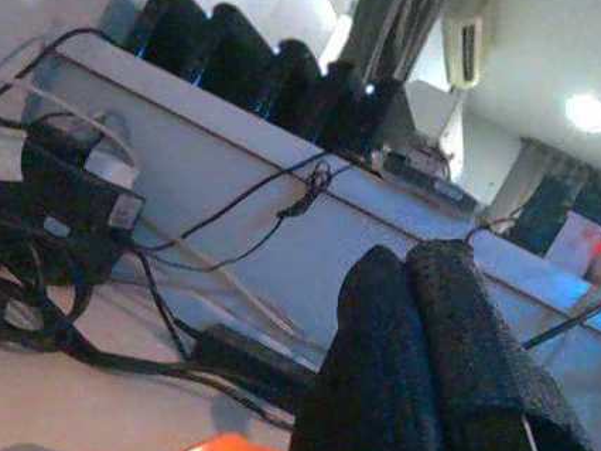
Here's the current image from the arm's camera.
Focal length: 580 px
Query: Estimate the camera's range to the spot at (163, 365). A rough figure will do. Spell it out.
Result: four hundred sixty-six millimetres
Query: Estimate, in the real 3D scene, the distance from the spot at (160, 164) to the spot at (163, 365). A rough figure will do. Spell it out.
Result: two hundred sixty-one millimetres
Query: Could you tell me how far apart the spot at (183, 310) and the spot at (352, 209) really are? A rough figure will do. Spell it out.
Result: two hundred five millimetres
Query: How far does the spot at (129, 417) lie from the point of view of this shot? A rough figure will do. Spell it out.
Result: four hundred two millimetres
